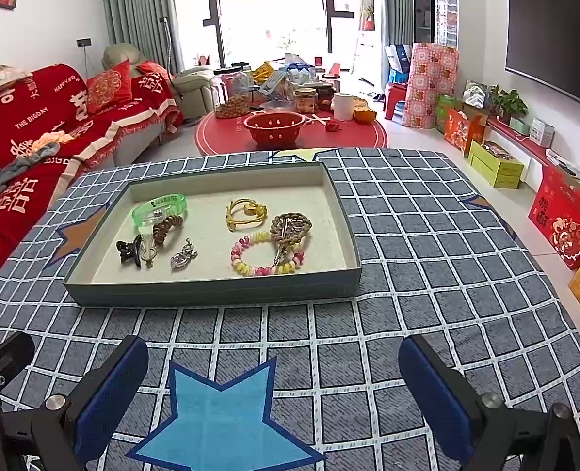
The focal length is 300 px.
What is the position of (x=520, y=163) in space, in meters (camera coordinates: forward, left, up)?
(1.438, -1.469, 0.483)

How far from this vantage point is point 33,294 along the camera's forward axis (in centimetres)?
26.5

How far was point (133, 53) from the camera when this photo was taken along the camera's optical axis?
7.163ft

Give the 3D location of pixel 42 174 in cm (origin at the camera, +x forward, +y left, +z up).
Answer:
(86.6, 97.3, 26.3)

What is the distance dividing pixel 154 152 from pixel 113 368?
7.653ft

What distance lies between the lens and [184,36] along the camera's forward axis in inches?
112.40

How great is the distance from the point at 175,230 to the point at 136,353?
277 millimetres

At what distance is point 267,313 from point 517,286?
26.8 cm

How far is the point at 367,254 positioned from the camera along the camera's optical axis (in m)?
0.30

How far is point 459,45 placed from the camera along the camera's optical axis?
183.9 centimetres

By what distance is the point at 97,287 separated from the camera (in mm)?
234

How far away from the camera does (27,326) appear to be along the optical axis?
22.6 centimetres

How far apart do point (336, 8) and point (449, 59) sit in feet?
8.88

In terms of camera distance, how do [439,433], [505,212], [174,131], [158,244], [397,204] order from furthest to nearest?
1. [174,131]
2. [505,212]
3. [397,204]
4. [158,244]
5. [439,433]

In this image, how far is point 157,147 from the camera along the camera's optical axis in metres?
2.16

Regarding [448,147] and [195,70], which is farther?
[195,70]

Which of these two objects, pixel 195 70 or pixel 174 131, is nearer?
pixel 174 131

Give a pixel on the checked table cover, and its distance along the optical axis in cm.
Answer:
(402, 310), 24.5 cm
